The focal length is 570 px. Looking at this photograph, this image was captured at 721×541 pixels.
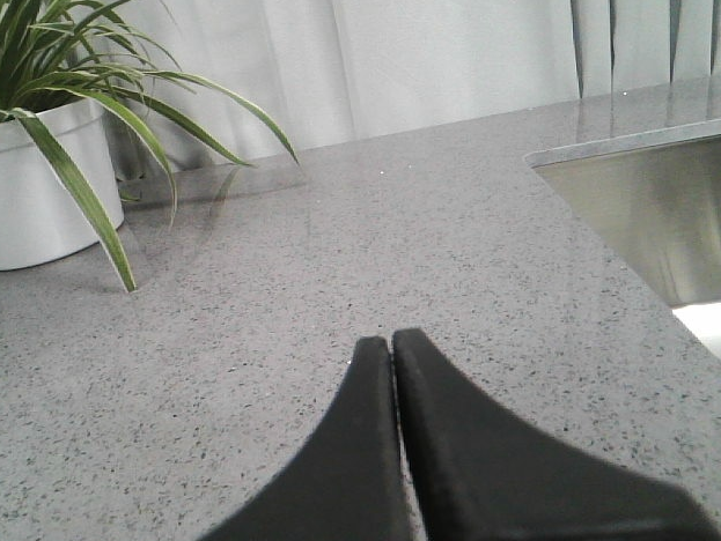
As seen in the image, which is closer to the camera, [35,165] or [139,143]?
[35,165]

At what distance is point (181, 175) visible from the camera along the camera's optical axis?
72.1 centimetres

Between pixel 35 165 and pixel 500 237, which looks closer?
pixel 500 237

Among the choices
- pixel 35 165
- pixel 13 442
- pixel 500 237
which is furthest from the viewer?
pixel 35 165

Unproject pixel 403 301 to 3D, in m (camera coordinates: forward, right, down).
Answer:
(0.351, 0.026, 0.019)

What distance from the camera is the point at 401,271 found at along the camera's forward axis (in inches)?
15.16

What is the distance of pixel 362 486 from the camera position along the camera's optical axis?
0.205 ft

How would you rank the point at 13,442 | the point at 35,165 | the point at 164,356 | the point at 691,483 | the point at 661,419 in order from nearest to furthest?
the point at 691,483, the point at 661,419, the point at 13,442, the point at 164,356, the point at 35,165

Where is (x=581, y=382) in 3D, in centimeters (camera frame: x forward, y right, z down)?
(26.3, 9.9, 5.0)

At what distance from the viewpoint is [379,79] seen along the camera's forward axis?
68.5 centimetres

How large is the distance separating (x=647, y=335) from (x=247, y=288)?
0.249 m

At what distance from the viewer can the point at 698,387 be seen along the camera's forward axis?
248mm

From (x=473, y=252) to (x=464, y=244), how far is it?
1.5 cm

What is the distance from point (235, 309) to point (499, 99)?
476 millimetres

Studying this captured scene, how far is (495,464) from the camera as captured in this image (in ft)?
0.217

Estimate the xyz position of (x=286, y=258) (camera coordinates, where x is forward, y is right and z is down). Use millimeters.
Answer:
(437, -57, -9)

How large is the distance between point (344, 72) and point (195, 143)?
212mm

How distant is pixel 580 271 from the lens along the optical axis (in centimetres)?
34.6

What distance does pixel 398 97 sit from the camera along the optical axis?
0.697 metres

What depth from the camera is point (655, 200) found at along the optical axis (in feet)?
1.911

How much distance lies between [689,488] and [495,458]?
0.179m

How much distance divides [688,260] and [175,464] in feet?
1.843

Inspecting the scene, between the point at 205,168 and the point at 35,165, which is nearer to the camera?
the point at 35,165
